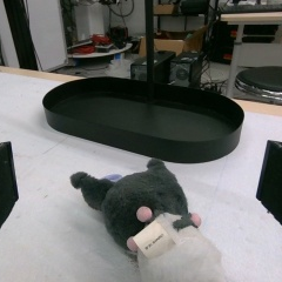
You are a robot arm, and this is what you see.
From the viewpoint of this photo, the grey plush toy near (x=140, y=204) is 17.3cm away.
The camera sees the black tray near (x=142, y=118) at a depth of 39.2cm.
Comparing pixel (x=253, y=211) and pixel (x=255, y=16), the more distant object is pixel (x=255, y=16).
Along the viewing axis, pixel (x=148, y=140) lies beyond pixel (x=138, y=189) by 11.6cm.
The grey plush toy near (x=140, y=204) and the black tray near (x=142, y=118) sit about 23.2cm from each other.
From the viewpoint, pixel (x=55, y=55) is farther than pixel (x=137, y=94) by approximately 206.1cm.
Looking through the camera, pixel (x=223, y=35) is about 268.9cm away.
